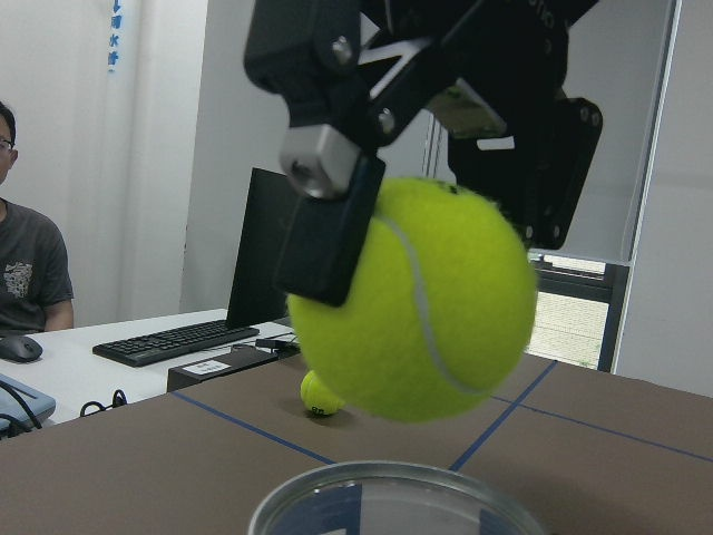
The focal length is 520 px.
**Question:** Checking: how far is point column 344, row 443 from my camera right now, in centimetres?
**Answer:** 65.4 cm

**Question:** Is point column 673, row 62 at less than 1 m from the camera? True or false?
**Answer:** false

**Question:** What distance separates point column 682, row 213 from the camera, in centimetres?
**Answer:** 208.4 cm

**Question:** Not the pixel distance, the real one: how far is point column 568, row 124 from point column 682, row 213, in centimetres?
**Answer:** 226.8 cm

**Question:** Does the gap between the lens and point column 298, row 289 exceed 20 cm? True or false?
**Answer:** false

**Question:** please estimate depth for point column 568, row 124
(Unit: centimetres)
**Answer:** 19.1 cm

